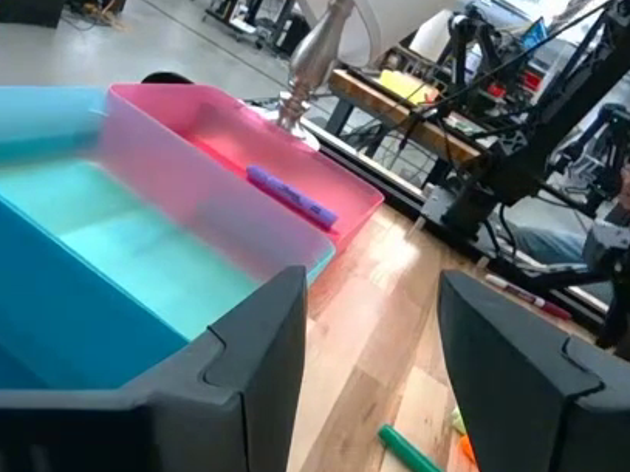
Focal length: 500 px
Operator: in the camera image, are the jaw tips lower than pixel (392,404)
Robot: No
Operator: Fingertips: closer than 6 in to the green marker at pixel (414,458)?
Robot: No
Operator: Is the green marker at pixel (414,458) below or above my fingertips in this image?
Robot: Below
